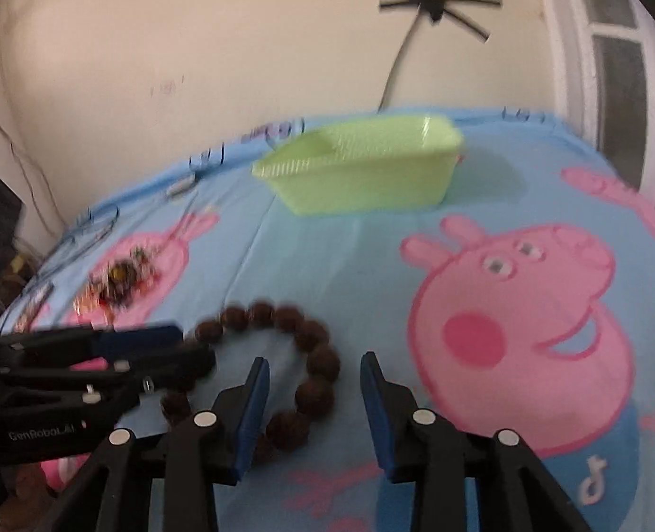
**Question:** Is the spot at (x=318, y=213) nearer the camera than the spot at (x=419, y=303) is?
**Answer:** no

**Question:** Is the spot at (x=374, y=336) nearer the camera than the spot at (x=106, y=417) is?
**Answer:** no

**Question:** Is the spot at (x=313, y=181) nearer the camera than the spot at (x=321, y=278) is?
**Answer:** no

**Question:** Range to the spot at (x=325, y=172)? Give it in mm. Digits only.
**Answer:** 202

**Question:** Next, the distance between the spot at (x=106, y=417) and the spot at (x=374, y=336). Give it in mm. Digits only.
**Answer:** 121

